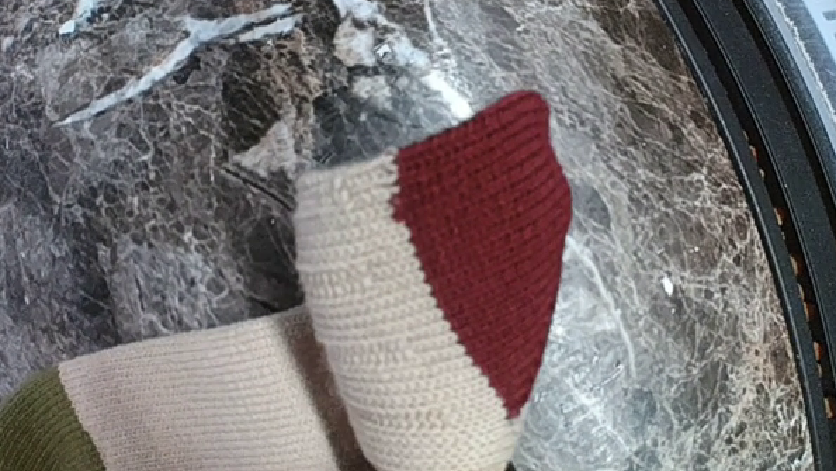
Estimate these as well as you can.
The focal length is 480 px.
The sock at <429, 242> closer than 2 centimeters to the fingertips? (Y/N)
N.
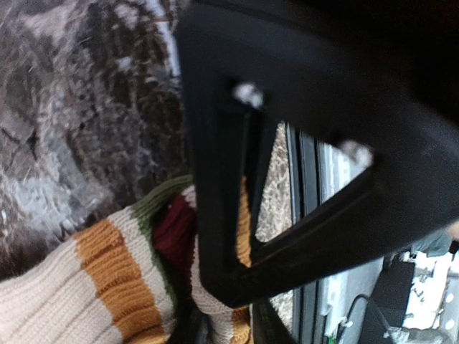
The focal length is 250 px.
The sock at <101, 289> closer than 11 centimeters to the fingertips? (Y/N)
Y.
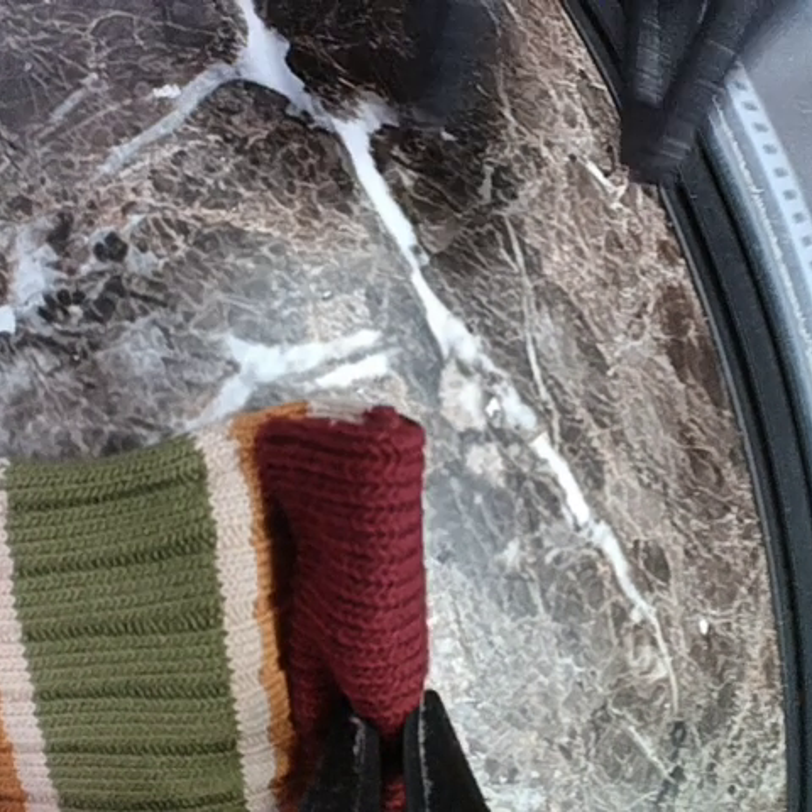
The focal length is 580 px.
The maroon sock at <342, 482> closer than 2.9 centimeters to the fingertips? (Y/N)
N.
